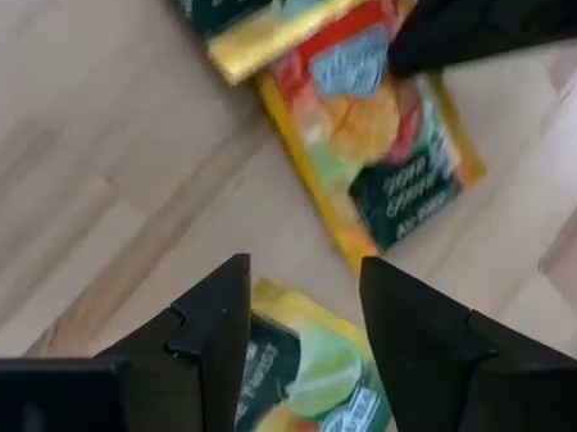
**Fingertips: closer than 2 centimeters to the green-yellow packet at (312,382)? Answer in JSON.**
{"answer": false}

